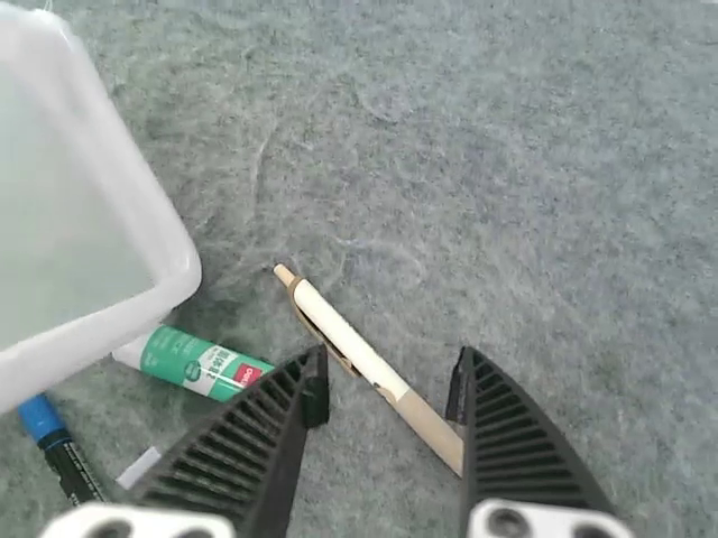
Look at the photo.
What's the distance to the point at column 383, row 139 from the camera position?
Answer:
10.1 in
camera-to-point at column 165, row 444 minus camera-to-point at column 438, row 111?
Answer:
-2.8 in
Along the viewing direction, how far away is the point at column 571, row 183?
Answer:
9.9 in
